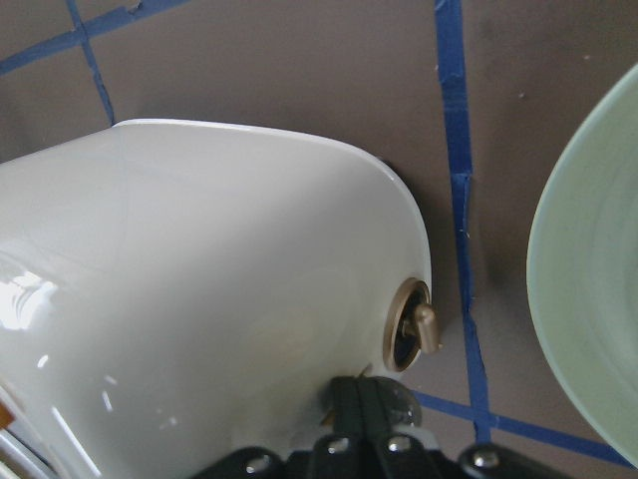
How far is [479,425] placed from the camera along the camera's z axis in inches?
9.86

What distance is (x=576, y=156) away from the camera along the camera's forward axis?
146 millimetres

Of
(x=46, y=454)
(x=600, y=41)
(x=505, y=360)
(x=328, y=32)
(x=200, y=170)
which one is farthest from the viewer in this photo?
(x=505, y=360)

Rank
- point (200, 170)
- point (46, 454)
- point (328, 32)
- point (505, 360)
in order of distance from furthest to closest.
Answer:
point (505, 360) → point (328, 32) → point (200, 170) → point (46, 454)

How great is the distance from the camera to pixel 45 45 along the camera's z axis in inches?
13.11

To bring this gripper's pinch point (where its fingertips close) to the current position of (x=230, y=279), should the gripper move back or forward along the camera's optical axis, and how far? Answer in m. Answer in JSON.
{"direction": "back", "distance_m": 0.022}

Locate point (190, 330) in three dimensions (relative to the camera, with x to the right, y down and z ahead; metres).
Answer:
(-0.036, 0.025, 0.127)

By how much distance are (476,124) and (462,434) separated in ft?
0.57

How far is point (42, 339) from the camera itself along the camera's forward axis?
11.6cm

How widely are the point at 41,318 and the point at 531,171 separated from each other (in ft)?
0.56

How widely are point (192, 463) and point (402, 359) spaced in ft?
0.32

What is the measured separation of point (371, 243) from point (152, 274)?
79 mm

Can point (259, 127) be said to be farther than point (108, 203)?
Yes

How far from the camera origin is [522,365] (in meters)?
0.22

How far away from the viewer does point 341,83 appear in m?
0.21

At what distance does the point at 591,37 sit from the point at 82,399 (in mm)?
185

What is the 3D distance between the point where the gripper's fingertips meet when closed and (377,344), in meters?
0.03

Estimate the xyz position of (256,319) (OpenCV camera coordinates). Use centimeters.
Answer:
(-1.9, 2.4, 13.9)

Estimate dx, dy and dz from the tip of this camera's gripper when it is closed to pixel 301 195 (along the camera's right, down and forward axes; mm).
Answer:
(-19, -74, 7)

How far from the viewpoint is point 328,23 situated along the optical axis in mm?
202

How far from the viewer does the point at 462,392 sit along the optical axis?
0.25 metres

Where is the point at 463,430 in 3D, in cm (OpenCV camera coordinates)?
(8.0, 10.7, 26.0)

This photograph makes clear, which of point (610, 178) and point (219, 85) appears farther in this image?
point (219, 85)

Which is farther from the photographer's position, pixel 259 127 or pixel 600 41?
pixel 259 127

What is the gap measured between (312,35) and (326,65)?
0.56 inches

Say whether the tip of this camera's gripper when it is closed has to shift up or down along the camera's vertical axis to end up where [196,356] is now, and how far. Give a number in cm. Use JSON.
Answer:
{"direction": "up", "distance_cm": 2.6}

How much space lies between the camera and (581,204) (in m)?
0.16
